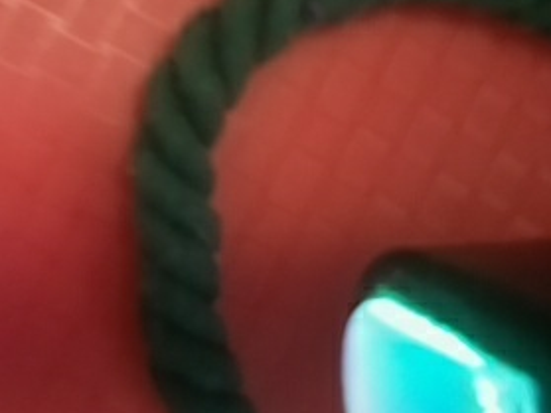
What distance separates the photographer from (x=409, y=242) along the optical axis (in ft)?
0.38

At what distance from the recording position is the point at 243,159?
0.10 metres

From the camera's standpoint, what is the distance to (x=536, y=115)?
121 millimetres

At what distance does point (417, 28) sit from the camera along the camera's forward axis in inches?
4.41

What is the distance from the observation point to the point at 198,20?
0.312 ft

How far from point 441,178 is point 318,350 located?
0.114ft

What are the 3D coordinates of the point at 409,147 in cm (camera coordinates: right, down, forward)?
(2.2, -1.0, 11.4)

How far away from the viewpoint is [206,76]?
0.309 feet

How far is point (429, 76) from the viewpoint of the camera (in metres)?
0.11

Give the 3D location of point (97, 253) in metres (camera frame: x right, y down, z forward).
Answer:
(-0.027, 0.008, 0.100)

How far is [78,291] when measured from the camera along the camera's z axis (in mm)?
100

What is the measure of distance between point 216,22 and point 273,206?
1.21 inches

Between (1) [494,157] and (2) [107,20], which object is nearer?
(2) [107,20]

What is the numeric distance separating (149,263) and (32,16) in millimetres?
42

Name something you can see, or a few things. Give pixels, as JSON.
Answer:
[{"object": "green rope", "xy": [192, 214]}]

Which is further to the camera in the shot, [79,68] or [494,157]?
[494,157]

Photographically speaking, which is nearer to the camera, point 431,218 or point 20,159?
point 20,159

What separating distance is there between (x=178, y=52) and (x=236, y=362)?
0.05 meters
